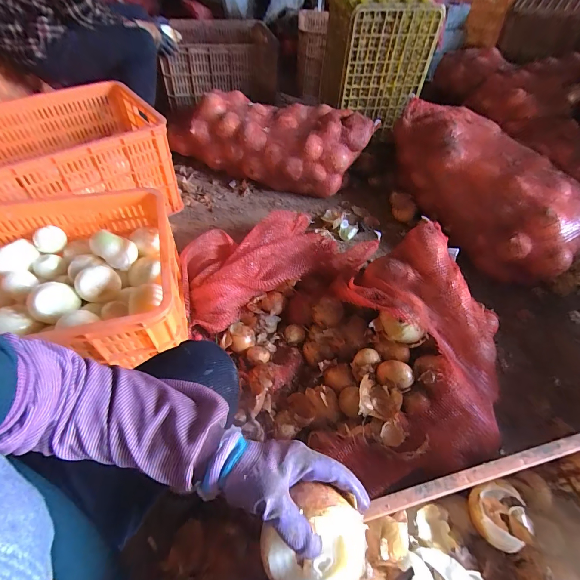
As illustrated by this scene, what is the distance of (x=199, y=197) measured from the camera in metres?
1.096

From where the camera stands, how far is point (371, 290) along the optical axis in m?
0.707

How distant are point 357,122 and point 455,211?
0.420 meters

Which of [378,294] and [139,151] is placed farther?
[139,151]

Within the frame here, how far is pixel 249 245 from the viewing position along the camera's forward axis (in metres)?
0.806

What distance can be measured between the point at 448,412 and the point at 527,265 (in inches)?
20.03

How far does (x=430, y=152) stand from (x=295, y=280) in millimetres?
683

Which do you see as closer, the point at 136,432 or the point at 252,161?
the point at 136,432

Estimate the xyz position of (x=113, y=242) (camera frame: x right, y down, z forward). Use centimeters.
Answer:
(-35.0, -9.3, 63.3)

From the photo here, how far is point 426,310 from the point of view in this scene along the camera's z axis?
668 mm

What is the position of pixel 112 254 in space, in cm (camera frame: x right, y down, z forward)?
(-35.1, -7.0, 63.2)

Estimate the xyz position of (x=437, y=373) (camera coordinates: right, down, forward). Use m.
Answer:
(0.287, 0.163, 0.619)

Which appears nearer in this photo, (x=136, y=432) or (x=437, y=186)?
(x=136, y=432)

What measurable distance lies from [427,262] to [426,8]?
2.364 feet

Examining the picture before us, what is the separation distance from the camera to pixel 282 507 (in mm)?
263

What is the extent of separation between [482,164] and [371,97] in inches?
19.37

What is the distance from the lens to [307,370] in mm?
738

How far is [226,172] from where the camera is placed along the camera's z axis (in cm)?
114.4

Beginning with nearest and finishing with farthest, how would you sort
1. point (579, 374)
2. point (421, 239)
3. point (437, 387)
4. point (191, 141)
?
point (437, 387), point (421, 239), point (579, 374), point (191, 141)

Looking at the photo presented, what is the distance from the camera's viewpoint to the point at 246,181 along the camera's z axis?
3.794 ft

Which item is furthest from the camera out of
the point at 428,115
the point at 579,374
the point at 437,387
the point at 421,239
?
the point at 428,115

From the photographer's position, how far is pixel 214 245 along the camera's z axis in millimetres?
796

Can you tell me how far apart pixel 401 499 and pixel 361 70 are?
1.212 meters
